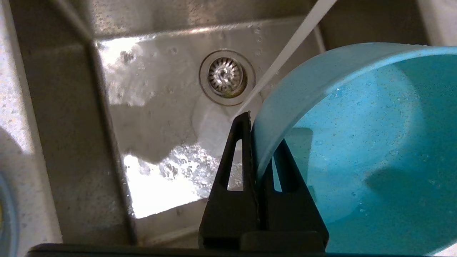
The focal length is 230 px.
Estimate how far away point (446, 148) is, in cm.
13.6
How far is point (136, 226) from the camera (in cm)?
39.7
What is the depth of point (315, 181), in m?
0.163
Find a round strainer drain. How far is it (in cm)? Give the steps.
Position in the image: (227, 77)
Opposite edges: (210, 98), (241, 56)
Size in the image = sqrt((241 - 210)^2 + (98 - 56)^2) = 52 px
Real size ≈ 10.9 cm
Distance from the camera = focal length * real size / size in the image = 230 * 10.9 / 52 = 48.2 cm
